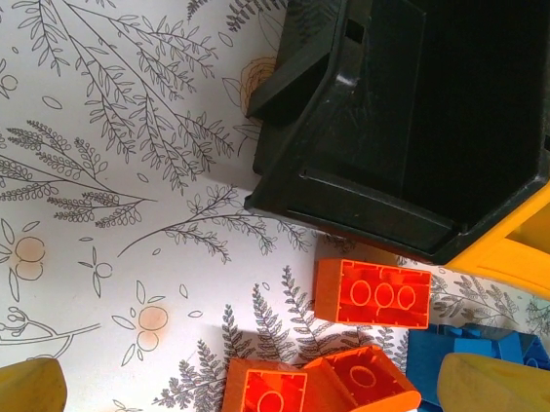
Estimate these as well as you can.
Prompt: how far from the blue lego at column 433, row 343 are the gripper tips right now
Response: 16.7 cm

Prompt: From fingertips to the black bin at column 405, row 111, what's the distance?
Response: 20.7 cm

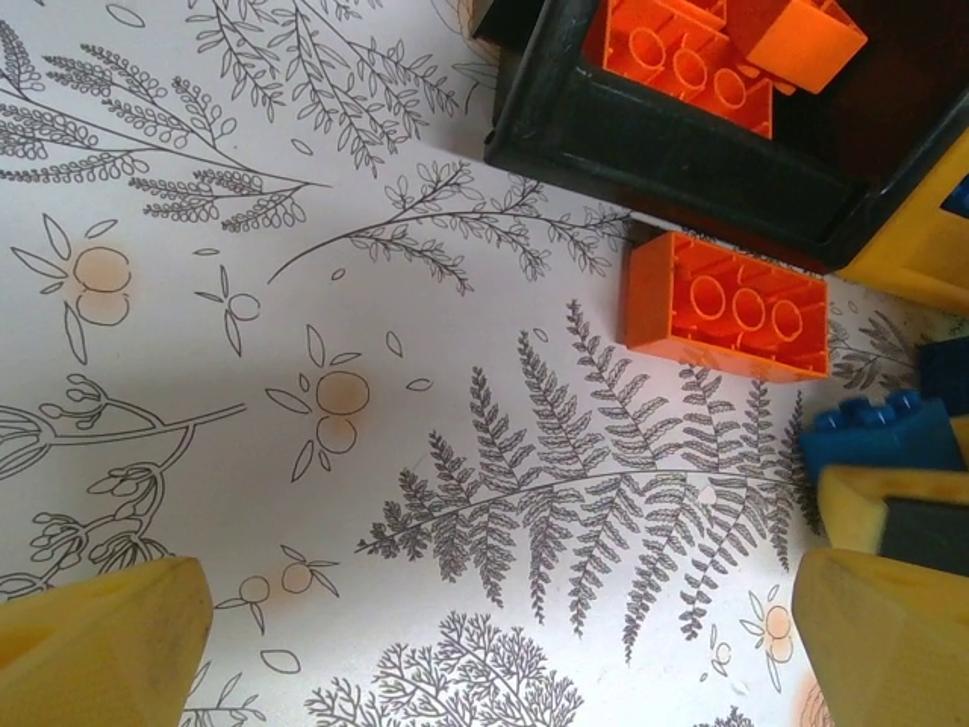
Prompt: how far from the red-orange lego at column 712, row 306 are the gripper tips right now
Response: 11.3 cm

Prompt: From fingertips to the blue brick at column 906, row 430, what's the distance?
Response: 15.4 cm

